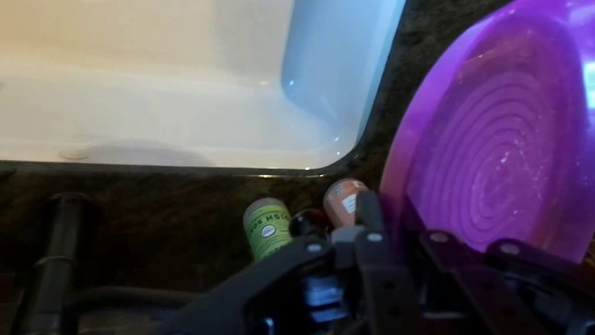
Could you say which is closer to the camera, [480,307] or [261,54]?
[480,307]

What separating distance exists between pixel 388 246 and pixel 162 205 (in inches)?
18.60

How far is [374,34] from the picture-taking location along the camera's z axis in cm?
55.8

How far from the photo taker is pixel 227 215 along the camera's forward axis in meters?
0.589

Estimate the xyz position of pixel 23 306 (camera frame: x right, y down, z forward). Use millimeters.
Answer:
(-244, 124, 379)

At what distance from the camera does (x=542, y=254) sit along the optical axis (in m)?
0.116

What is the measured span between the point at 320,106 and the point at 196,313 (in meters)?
0.612

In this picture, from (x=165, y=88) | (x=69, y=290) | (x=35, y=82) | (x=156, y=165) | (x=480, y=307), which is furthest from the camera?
(x=165, y=88)

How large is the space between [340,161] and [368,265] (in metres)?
0.511

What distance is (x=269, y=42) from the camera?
71.2 centimetres

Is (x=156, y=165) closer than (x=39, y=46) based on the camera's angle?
Yes

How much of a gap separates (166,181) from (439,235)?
45.6 centimetres

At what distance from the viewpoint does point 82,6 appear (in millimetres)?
605

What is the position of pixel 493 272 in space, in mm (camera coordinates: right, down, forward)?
(47, 25, 101)

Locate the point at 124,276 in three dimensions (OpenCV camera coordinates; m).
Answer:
(-0.240, 0.152, 0.590)

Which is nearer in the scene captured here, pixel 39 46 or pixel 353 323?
pixel 353 323

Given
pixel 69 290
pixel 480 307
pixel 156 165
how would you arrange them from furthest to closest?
pixel 156 165
pixel 69 290
pixel 480 307

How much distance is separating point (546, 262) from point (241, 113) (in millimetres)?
602

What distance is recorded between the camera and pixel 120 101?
619 mm

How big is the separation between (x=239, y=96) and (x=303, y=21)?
0.161 metres

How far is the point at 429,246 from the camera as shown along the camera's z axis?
0.398 ft

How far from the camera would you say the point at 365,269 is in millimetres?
103

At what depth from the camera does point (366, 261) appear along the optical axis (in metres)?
0.111
